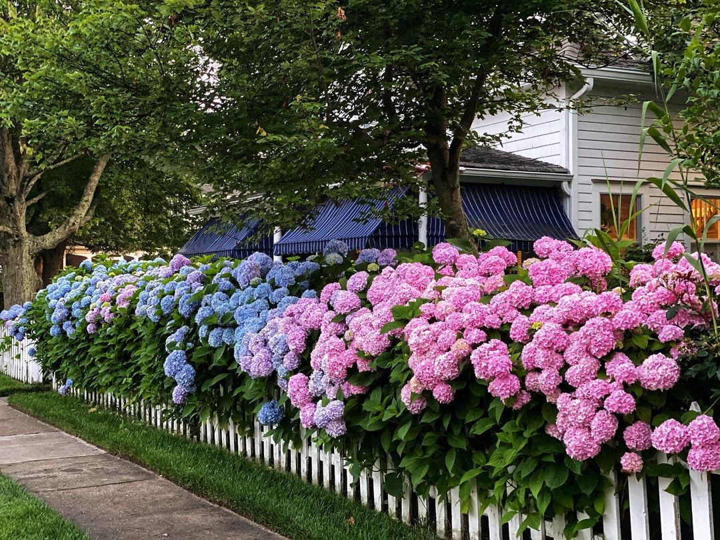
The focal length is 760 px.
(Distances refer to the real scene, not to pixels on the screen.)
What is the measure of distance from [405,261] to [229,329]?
4.76ft

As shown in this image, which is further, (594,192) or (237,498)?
(594,192)

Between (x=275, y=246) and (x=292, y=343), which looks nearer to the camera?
(x=292, y=343)

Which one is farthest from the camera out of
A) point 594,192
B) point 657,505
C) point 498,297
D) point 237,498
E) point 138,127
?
point 594,192

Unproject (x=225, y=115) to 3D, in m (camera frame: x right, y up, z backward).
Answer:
(-0.97, 1.11, -5.50)

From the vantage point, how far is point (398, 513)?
4.39m

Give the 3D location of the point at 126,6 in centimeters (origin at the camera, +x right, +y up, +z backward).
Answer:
(-148, 168, -486)

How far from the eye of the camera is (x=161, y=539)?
165 inches

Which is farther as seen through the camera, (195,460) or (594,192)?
(594,192)

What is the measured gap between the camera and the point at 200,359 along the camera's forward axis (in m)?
5.88

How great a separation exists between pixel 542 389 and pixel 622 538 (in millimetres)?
730

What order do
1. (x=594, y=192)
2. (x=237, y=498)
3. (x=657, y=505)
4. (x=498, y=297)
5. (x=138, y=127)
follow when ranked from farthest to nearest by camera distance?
(x=594, y=192)
(x=138, y=127)
(x=237, y=498)
(x=498, y=297)
(x=657, y=505)

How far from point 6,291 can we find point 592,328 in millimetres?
14561

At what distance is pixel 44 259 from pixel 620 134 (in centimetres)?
1399

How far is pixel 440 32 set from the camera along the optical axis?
5250 mm

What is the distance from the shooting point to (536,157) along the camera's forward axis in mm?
13617

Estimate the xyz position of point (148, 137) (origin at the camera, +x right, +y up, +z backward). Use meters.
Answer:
(-1.50, 0.94, -5.40)

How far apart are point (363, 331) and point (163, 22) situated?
2556mm

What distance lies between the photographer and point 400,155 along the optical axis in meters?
6.38

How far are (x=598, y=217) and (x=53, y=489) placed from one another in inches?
413

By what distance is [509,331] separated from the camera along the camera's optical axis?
12.1 feet

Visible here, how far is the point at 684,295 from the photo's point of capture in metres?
3.18

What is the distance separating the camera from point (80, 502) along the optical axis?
16.1ft
